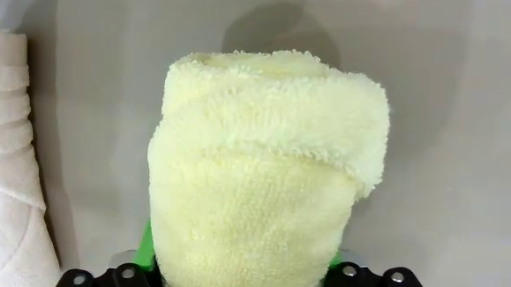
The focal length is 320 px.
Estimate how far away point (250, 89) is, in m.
0.080
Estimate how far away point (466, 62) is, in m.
0.115
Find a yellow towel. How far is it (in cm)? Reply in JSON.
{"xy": [264, 185], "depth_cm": 8.2}
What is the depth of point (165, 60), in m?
0.153
